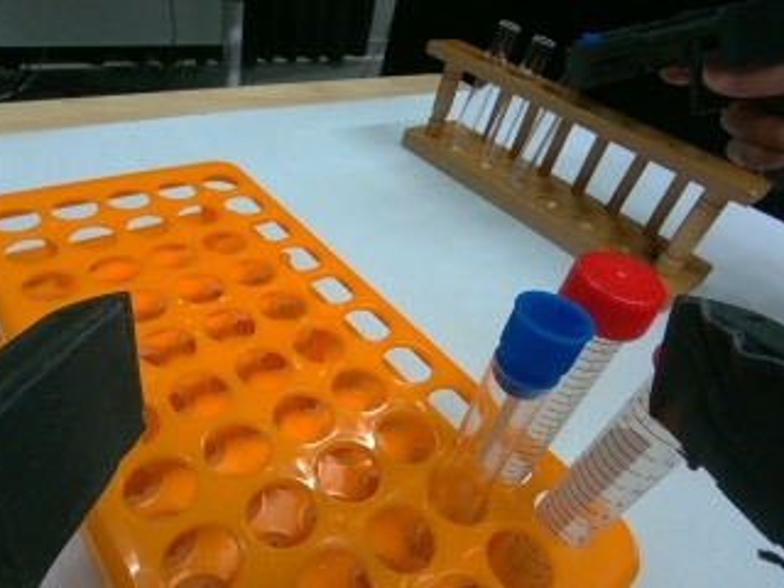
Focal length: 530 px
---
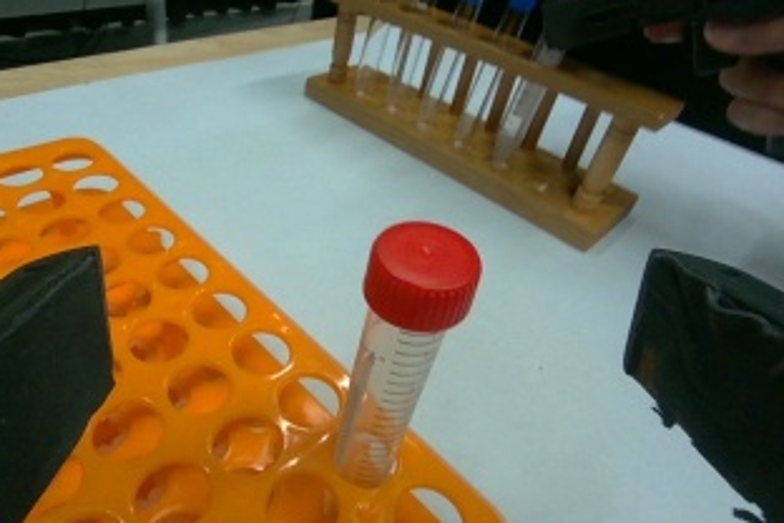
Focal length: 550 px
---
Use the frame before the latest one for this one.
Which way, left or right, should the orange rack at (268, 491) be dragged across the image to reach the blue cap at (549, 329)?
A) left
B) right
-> B
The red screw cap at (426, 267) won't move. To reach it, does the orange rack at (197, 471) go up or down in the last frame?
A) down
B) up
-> B
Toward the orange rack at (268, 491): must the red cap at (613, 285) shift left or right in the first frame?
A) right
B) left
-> B
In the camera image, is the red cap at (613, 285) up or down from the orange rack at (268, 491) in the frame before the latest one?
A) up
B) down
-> A
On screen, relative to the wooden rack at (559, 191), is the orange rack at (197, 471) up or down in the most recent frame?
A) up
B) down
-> B
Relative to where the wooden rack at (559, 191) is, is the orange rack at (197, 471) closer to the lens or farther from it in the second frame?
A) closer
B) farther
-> A
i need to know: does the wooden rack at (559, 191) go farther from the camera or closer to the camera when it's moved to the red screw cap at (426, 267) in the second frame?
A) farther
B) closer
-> B
